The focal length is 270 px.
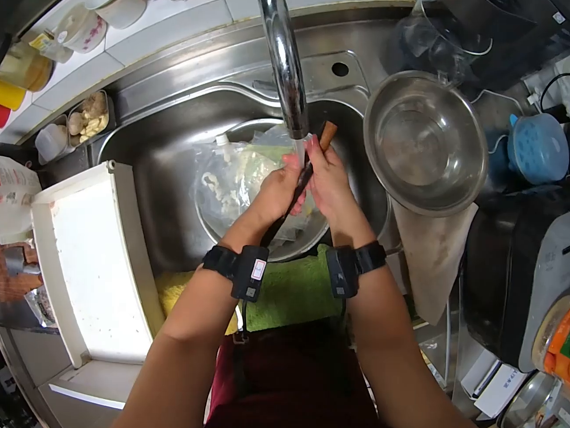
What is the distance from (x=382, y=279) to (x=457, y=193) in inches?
8.72

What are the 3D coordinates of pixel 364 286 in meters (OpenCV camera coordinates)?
(0.109, 0.099, 0.350)

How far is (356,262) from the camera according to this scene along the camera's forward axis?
359 mm

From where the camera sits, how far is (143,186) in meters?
0.67

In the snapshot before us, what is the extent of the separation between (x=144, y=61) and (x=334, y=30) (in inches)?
17.95

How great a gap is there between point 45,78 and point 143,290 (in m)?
0.52

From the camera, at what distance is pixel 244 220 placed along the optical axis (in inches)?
15.38

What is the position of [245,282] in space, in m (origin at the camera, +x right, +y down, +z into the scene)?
(-0.047, 0.082, 0.316)

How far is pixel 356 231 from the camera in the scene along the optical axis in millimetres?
369

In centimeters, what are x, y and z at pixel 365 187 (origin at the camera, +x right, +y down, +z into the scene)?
(18.7, -6.1, 60.9)

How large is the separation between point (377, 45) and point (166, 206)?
701 millimetres

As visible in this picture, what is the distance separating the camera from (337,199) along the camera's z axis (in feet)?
1.26

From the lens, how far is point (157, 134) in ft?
2.09

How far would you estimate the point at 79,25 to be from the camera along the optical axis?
286mm

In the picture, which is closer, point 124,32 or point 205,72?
point 124,32

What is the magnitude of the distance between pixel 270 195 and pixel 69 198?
489 mm

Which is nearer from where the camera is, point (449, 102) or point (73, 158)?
point (449, 102)

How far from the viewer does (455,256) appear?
1.501 ft

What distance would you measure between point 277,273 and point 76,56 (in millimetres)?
617

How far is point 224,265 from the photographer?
34.4 cm
